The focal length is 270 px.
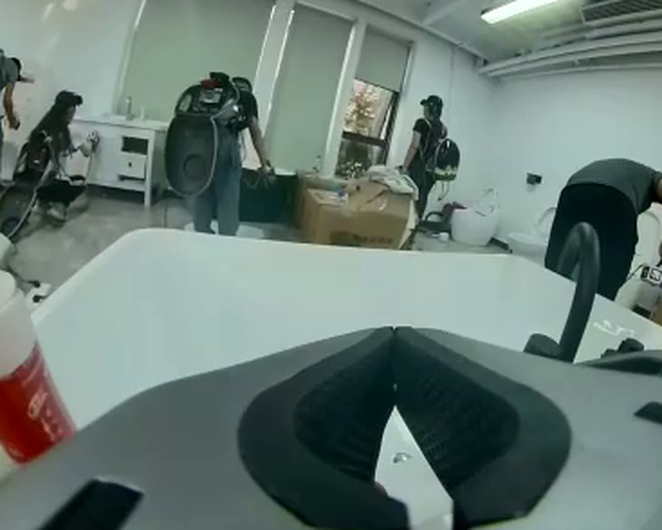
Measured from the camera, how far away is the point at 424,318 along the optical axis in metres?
0.792

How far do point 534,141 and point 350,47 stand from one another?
3.611 meters

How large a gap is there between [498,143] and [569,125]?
149.0 centimetres

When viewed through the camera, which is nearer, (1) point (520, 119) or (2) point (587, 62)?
(2) point (587, 62)

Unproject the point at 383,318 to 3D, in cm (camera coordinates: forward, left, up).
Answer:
(78.1, -14.4, -15.4)

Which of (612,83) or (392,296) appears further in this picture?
(612,83)

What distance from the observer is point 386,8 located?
300.6 centimetres

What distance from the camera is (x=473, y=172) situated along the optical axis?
477.4 centimetres

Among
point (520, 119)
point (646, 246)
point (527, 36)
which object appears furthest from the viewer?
point (520, 119)

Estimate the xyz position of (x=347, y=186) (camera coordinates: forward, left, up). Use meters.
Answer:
(3.056, -0.169, 0.894)

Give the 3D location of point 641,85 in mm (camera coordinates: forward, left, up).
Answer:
(1628, -4155, 2226)

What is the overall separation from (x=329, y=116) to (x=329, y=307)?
13.307 ft

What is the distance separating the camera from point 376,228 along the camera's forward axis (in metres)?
2.585

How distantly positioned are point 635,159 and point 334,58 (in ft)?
15.940

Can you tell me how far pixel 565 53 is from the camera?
2246 millimetres

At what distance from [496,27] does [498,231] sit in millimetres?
3743

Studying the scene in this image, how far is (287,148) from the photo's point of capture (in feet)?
13.544

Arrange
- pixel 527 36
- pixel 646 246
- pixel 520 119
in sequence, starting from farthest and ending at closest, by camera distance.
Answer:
pixel 520 119 > pixel 527 36 > pixel 646 246

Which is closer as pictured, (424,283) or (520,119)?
(424,283)

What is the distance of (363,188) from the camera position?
111.06 inches

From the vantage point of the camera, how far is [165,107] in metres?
3.491

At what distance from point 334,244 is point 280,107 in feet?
8.833

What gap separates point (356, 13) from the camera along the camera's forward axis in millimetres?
3223
